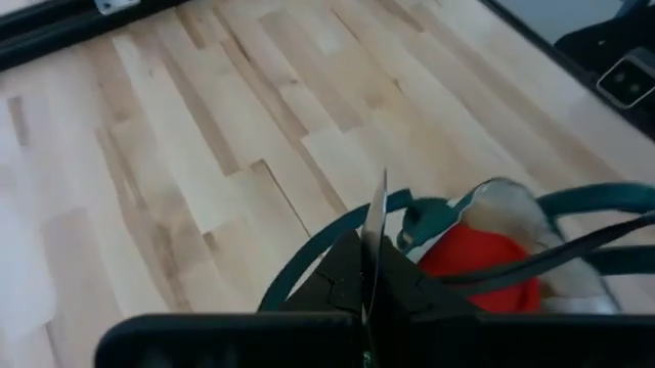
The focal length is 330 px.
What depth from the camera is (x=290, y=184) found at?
33.3 cm

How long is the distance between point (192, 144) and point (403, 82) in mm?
248

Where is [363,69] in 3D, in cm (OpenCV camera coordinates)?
(4.0, -14.2, 39.7)

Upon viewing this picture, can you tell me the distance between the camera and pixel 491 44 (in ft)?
1.351

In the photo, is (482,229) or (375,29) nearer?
(482,229)

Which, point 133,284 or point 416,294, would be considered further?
point 133,284

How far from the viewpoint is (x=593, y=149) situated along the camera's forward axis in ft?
1.136

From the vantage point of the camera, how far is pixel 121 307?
284mm

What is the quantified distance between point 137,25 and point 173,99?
0.145 metres

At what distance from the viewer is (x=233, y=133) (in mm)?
360

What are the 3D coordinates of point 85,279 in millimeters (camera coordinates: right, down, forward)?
(-220, 83, 294)

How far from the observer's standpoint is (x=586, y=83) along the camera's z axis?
37.9 centimetres

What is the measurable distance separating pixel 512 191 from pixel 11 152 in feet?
1.549

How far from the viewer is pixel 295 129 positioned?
1.184ft

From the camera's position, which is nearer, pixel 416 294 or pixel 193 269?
pixel 416 294

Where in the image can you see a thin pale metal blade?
(376, 219)

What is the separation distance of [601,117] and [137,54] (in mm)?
551

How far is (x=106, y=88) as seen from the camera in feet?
1.272
